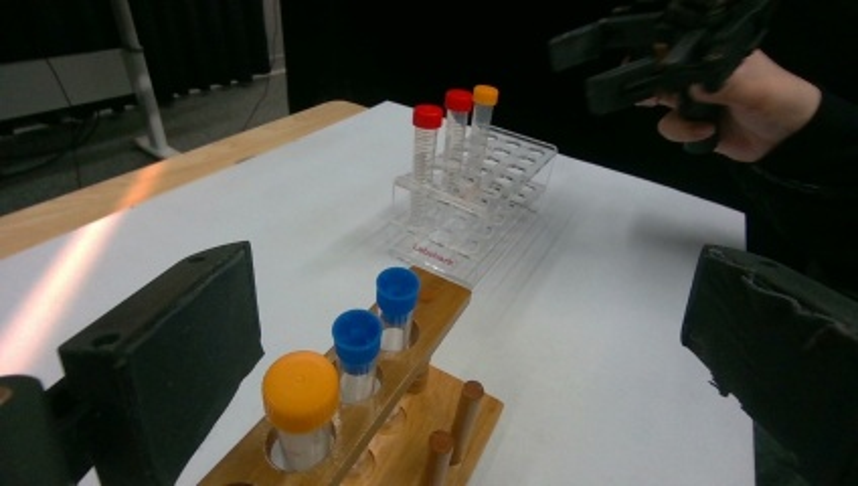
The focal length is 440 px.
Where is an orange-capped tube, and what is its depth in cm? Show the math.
Position in the image: (302, 379)
Edge pixels: (266, 411), (334, 411)
Size in pixels = 334 - 266 = 68 px
True size: about 1.8 cm
Depth = focal length * true size / size in pixels = 440 * 1.8 / 68 = 11.6 cm
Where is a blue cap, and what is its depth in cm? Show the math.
Position in the image: (359, 322)
Edge pixels: (357, 310), (357, 373)
Size in pixels = 373 - 310 = 63 px
True size: about 2.0 cm
Depth = focal length * true size / size in pixels = 440 * 2.0 / 63 = 14.0 cm
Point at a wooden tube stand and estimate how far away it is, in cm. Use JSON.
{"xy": [397, 440], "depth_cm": 22.7}
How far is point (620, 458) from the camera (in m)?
0.247
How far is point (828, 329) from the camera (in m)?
0.060
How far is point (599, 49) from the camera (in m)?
0.348
